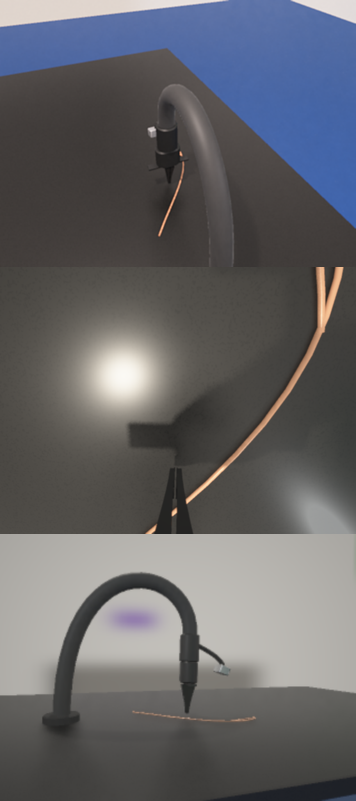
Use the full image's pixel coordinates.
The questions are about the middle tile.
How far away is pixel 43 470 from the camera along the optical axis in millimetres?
152

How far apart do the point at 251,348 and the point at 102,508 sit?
17.7 centimetres

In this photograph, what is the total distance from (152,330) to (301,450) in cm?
14.0

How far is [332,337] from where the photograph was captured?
11.5 centimetres

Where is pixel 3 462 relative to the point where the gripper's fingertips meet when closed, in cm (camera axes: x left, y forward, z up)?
(13.6, 0.8, 0.5)

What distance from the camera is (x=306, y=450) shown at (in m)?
0.146

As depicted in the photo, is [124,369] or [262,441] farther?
[262,441]

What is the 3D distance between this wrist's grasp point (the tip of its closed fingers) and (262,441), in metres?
0.069

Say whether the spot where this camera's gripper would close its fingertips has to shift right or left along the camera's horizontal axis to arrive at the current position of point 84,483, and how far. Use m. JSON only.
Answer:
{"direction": "left", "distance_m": 0.076}

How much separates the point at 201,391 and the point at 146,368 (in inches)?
1.54

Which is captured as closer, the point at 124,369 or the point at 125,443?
the point at 124,369

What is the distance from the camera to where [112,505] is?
167mm

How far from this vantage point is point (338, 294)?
0.351 ft

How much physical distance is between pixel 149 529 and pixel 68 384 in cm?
14.9

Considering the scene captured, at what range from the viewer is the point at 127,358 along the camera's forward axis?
0.120 metres

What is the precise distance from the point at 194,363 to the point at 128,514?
14.6cm

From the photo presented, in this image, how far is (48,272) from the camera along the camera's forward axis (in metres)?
0.103

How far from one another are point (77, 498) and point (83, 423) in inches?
2.97

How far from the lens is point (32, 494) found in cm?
16.2

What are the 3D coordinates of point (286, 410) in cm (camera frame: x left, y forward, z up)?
(-7.6, 13.3, -0.7)

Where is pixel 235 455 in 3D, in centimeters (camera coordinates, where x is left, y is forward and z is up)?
(-4.3, 14.4, -4.2)

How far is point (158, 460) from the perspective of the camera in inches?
5.86

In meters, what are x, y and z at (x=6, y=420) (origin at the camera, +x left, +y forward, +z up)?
(0.123, 0.136, -0.015)
